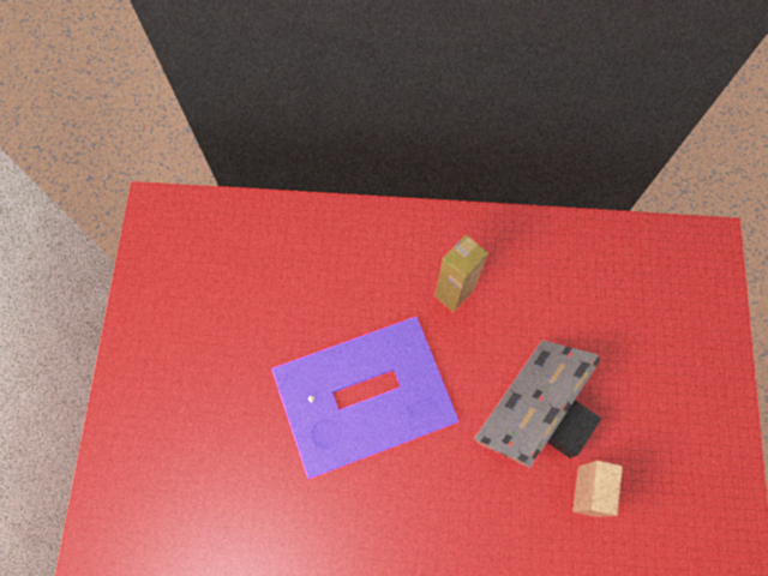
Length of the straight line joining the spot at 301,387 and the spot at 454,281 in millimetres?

236 mm.

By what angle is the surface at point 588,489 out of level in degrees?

89 degrees.

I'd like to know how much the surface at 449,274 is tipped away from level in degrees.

90 degrees.

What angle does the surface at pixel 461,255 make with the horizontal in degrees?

0 degrees.

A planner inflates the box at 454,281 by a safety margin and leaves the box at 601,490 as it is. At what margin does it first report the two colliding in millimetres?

248 mm.

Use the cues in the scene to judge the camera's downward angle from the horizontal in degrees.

72 degrees.

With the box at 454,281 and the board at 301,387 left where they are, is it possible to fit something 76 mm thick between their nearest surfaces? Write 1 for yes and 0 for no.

0

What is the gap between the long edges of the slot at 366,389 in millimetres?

25 mm.

